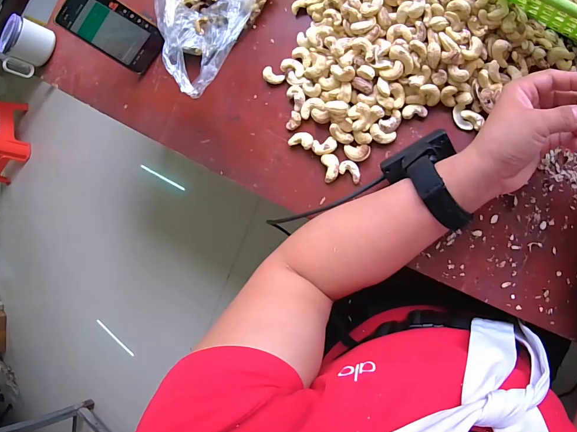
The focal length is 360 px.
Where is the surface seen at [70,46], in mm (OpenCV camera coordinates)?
(-442, -328, 571)

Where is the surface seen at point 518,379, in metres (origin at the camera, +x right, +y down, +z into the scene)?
(0.180, 0.136, 0.222)

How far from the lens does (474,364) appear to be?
0.226 meters

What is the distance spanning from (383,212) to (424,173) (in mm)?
46

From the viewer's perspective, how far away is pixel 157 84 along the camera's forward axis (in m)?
0.475

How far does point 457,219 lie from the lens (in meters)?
0.266

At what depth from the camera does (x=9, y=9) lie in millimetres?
1221

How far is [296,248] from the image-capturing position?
12.73 inches

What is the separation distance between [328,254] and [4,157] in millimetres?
1784

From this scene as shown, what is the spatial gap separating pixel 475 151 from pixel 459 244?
11.1cm

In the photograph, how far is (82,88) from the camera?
54.7cm

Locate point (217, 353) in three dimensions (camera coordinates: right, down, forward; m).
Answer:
(-0.045, 0.089, 0.216)

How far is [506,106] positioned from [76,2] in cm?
52.1

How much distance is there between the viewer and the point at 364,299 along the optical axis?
1.469ft

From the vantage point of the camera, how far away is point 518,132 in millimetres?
212

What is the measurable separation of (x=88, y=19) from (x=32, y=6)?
1.314 meters

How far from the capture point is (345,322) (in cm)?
44.3
